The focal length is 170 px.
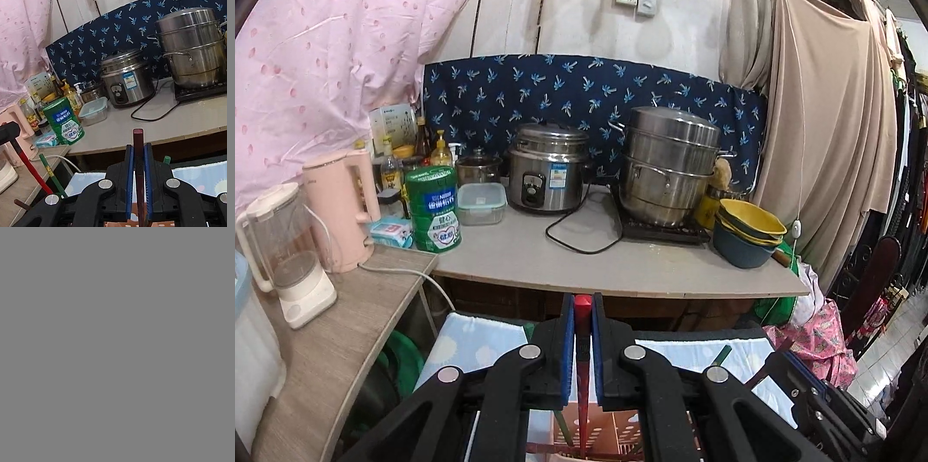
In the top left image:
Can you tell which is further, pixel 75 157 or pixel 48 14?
pixel 48 14

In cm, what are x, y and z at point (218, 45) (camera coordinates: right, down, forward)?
(40.6, -27.1, 55.0)

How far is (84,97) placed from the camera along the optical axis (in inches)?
42.15

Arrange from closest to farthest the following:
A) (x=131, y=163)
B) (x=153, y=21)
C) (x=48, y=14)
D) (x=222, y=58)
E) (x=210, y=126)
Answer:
(x=131, y=163), (x=210, y=126), (x=222, y=58), (x=153, y=21), (x=48, y=14)

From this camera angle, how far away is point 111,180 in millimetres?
82

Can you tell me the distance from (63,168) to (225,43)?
0.940 metres

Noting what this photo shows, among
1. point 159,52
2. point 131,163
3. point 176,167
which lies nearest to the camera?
point 131,163

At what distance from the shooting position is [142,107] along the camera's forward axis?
2.608 feet

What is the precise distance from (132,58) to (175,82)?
0.232 meters

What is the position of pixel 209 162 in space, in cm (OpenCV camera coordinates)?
(24.3, 12.9, 38.1)

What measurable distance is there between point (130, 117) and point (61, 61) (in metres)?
0.751

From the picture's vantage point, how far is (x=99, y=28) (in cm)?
98.4

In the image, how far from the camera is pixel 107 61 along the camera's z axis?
2.644 ft

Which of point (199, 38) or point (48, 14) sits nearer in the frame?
point (199, 38)

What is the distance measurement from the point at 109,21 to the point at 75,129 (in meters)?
0.671

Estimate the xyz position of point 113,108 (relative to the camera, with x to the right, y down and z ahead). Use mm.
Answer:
(-1, -28, 931)

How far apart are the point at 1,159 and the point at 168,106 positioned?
0.756 m

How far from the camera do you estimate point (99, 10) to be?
1031mm

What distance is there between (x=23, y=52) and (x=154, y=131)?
3.110 feet

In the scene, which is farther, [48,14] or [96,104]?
[48,14]

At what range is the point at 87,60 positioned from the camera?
44.47 inches

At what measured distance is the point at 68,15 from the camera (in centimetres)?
110.5

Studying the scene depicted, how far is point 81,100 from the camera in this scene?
1.087m
